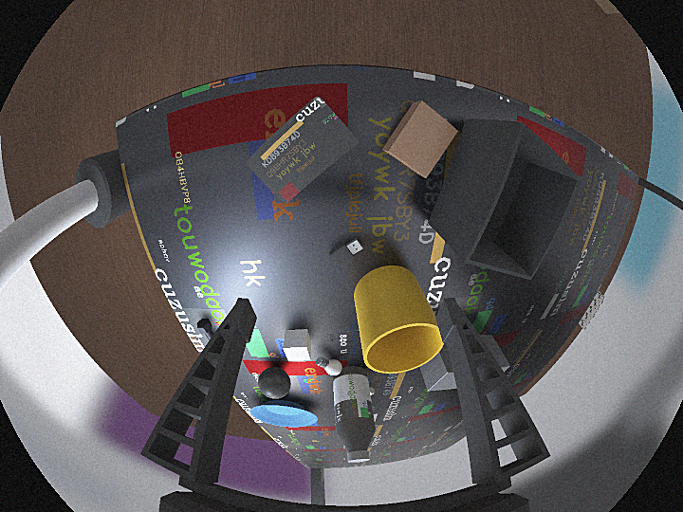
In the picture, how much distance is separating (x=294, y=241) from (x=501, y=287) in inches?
11.50

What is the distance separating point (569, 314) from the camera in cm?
36.3

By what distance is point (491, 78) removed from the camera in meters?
0.78

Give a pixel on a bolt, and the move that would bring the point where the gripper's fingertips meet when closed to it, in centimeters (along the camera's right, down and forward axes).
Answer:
[205, 327], offset (-18.3, 6.5, 13.6)

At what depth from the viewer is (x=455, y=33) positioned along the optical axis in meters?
0.67

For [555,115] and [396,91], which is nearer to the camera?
[396,91]

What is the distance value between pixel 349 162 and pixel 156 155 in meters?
0.20

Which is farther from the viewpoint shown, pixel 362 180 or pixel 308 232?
pixel 308 232

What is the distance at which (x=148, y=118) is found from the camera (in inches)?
5.55

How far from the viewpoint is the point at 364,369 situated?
1.144 feet

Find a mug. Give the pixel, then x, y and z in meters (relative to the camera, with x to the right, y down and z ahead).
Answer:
(390, 311), at (0.042, 0.047, 0.189)

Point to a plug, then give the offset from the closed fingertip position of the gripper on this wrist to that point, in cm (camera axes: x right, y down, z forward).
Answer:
(345, 251), offset (0.1, -3.4, 10.0)

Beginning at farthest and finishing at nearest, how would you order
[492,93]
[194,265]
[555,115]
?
[555,115] → [194,265] → [492,93]

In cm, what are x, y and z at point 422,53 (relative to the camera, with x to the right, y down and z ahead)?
(38.6, -96.4, 74.8)

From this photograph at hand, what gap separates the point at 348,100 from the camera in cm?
15.9

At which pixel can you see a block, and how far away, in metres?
[420, 138], 0.160 metres

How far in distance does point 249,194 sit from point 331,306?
157 mm

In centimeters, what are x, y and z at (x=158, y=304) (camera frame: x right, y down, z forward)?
(-147.2, 39.4, 142.1)

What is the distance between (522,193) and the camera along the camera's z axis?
193mm

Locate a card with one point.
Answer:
(302, 150)

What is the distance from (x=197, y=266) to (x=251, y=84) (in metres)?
0.20

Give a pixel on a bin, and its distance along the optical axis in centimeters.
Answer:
[518, 206], 19.9 centimeters

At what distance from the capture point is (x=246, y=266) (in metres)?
0.23
